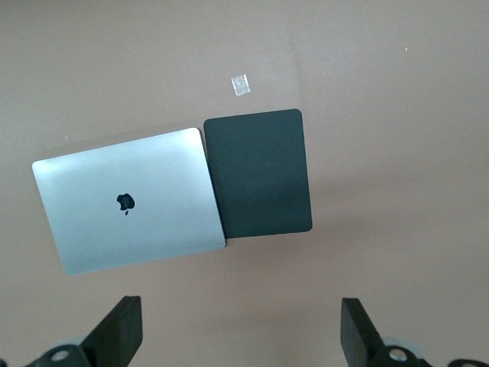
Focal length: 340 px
In this image, how far are the gripper's fingertips from the small pale scrap? Tell me briefly.
The small pale scrap is 43.9cm away.
